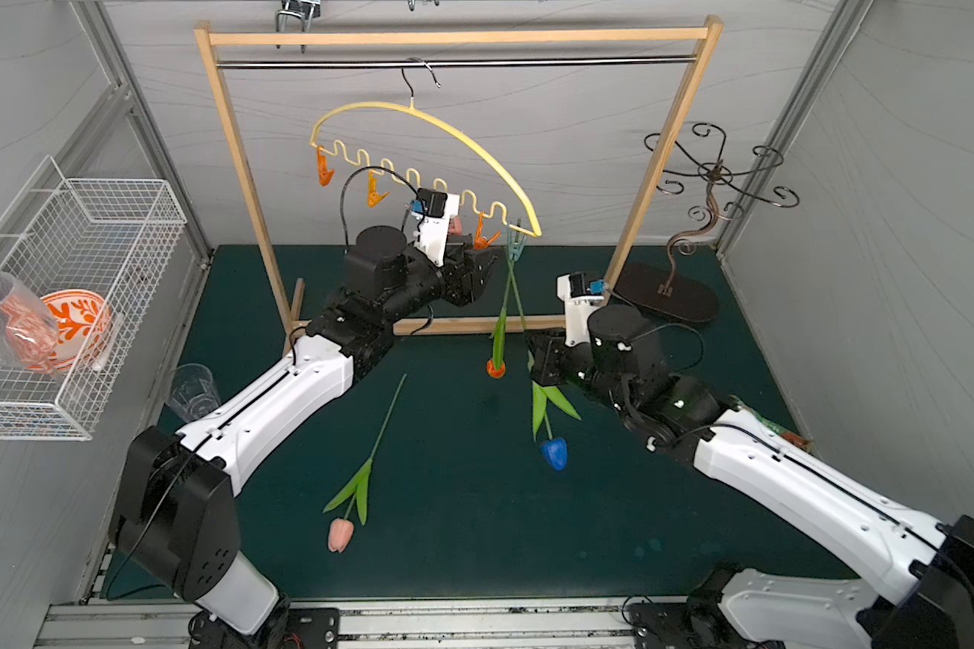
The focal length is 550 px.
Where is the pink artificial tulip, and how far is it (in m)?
(341, 534), 0.819 m
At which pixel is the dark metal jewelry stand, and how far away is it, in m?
(666, 289), 1.138 m
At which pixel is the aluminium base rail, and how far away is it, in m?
(372, 635), 0.767 m
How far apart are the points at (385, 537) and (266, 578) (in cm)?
23.0
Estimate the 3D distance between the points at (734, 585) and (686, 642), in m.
0.153
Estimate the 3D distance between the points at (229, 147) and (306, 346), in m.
0.332
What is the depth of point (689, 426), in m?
0.538
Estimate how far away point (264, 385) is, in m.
0.521
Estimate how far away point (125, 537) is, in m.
0.456
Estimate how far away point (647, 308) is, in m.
1.108
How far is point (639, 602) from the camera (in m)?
0.778
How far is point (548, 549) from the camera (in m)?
0.829
